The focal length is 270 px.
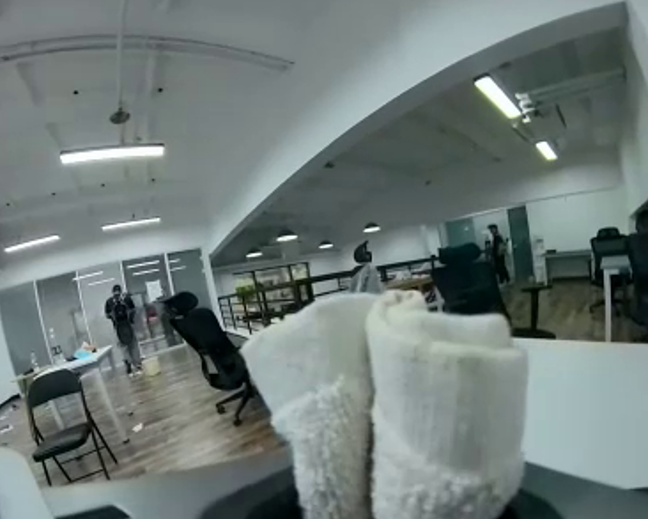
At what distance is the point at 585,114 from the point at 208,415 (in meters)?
6.615

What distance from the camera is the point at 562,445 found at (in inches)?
6.72

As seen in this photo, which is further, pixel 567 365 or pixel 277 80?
pixel 277 80

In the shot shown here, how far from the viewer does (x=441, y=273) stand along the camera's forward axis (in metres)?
1.797

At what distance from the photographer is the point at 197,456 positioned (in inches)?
60.51

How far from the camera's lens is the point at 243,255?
6.217 m

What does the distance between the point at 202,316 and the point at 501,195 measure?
614.5 centimetres

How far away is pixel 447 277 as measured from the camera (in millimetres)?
1771

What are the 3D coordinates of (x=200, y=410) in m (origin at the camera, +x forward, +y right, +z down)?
(2.340, -1.277, 1.401)

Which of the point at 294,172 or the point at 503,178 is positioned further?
the point at 503,178

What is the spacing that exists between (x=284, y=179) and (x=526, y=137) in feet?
12.637

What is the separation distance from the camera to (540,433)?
0.206 meters

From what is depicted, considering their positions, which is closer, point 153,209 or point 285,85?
point 285,85

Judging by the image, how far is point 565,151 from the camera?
13.663ft

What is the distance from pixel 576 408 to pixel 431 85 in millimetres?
1977

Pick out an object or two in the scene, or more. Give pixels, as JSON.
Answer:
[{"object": "cloth", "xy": [395, 422]}]

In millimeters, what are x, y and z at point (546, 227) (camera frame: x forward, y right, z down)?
(4604, 4758, -919)

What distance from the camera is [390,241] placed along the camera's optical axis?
17.169 feet
